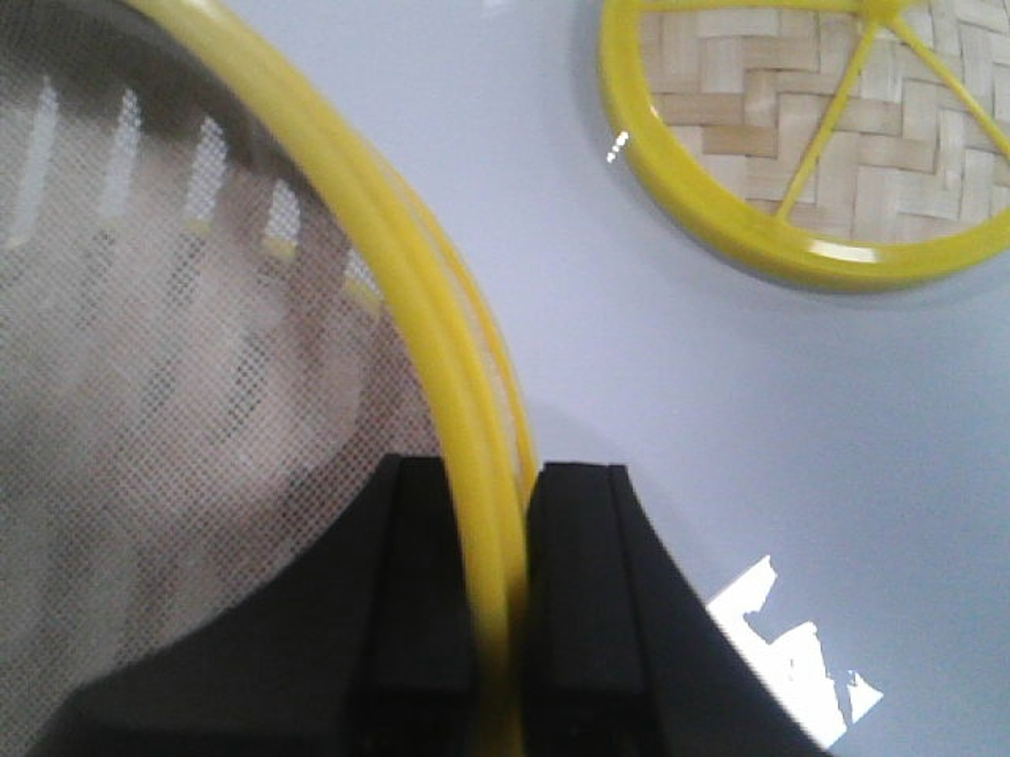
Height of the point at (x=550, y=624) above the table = 8 in
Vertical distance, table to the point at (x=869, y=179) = 1 in
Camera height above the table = 12 in
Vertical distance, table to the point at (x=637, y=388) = 0 in
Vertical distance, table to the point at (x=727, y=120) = 1 in
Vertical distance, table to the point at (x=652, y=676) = 9 in
